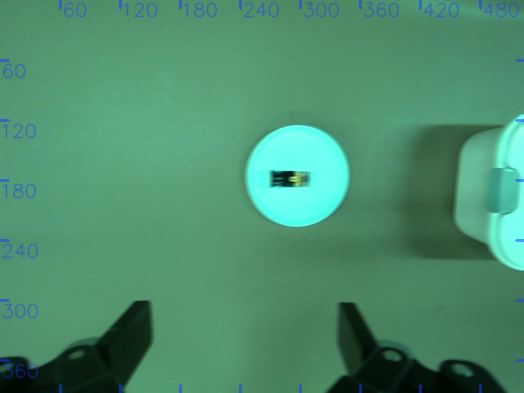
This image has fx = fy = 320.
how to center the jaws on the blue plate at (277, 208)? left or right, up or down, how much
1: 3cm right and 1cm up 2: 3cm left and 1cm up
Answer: 1
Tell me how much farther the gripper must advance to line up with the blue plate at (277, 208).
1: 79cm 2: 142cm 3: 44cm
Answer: 3
